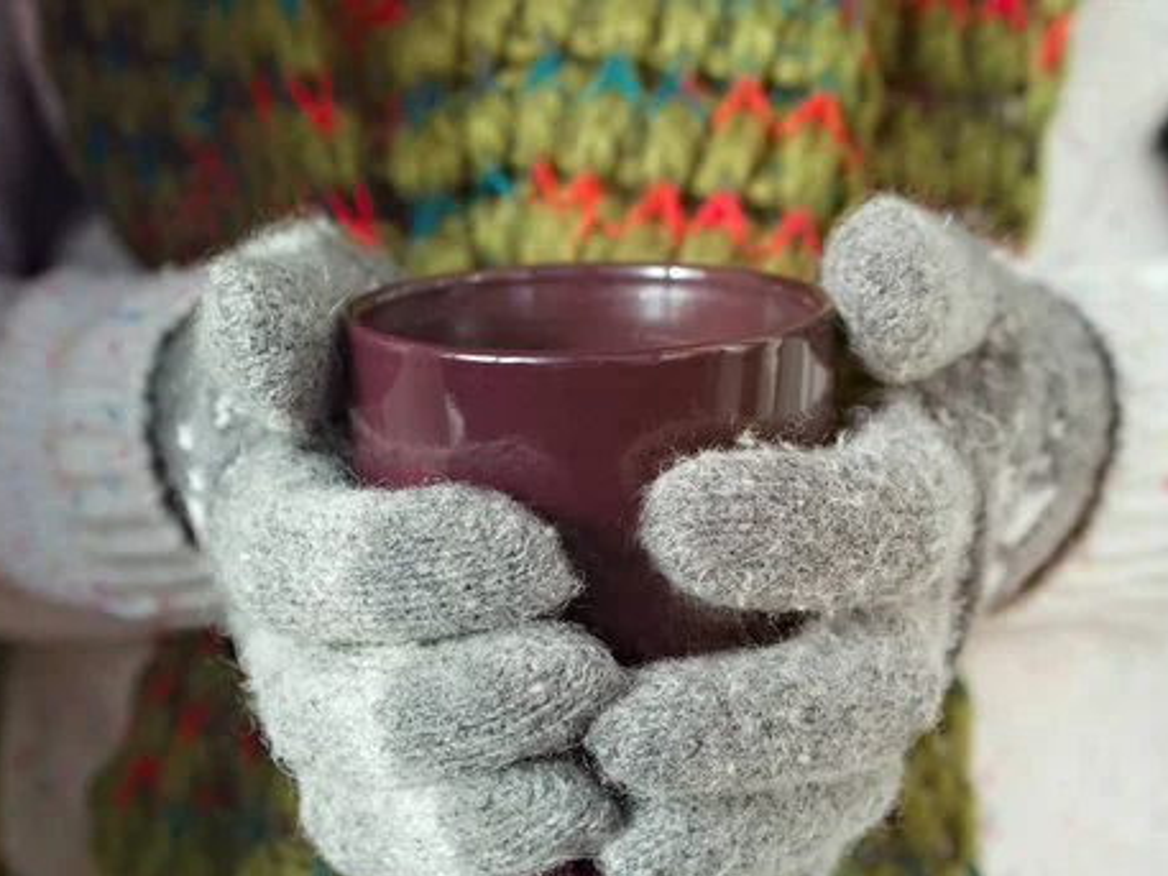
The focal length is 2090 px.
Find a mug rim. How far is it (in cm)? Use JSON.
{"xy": [589, 271], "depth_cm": 40.2}
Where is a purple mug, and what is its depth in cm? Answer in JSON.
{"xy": [589, 422], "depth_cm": 35.0}
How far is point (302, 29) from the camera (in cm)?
49.5
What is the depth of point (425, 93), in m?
0.498
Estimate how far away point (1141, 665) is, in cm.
55.3
